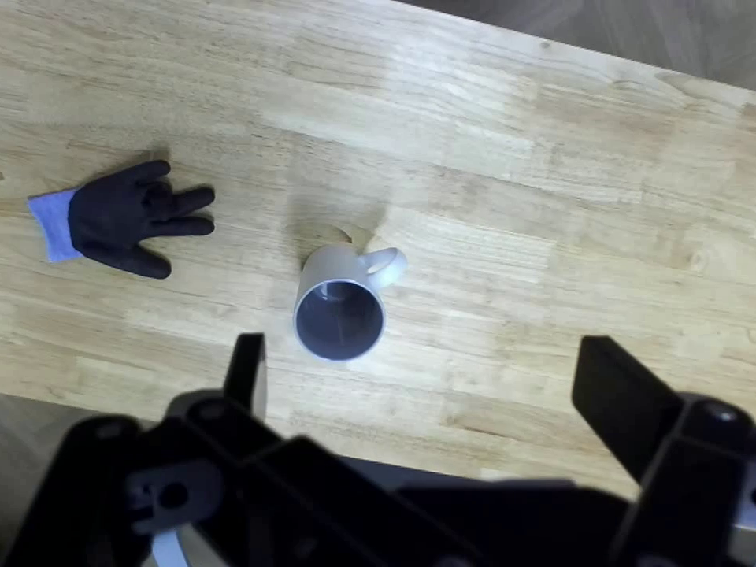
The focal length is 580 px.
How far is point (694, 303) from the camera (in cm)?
65.8
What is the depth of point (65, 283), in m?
0.65
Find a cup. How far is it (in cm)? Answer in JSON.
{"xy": [339, 311], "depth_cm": 62.0}
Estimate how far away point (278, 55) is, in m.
0.56
